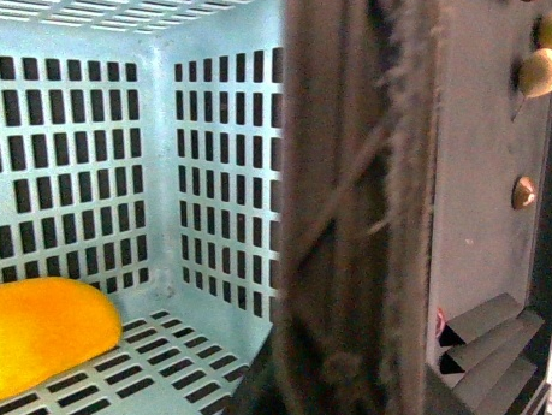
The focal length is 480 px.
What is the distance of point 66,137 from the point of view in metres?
0.321

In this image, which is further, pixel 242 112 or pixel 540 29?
pixel 540 29

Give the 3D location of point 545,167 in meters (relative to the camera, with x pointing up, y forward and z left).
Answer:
(0.093, 1.110, -0.633)

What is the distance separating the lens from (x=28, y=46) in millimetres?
291

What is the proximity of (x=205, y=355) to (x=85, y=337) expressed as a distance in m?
0.081

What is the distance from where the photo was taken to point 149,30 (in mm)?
323

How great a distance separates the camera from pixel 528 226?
1106 mm

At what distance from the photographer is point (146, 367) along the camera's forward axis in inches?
12.77

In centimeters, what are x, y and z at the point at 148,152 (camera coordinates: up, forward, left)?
(4.1, 36.3, 9.5)

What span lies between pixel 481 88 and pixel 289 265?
820 millimetres

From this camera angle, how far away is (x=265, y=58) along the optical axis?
0.282m

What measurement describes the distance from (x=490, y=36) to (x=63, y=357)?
0.777m

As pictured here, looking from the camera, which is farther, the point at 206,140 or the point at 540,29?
the point at 540,29

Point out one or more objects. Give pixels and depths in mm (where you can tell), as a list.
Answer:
- handle (355, 165)
- mango (6, 338): 279 mm

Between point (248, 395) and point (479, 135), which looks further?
point (479, 135)

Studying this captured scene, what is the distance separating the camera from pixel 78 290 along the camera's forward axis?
1.067ft

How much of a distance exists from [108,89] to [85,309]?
0.495 ft

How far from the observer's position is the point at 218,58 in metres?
0.310
